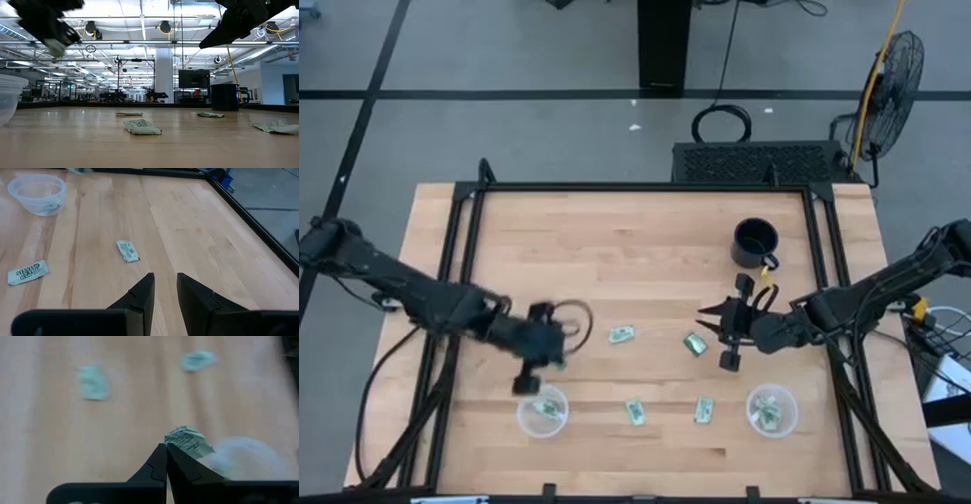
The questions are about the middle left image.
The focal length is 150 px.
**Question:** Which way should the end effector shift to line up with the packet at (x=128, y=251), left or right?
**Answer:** left

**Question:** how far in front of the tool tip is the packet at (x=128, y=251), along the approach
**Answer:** around 201 millimeters

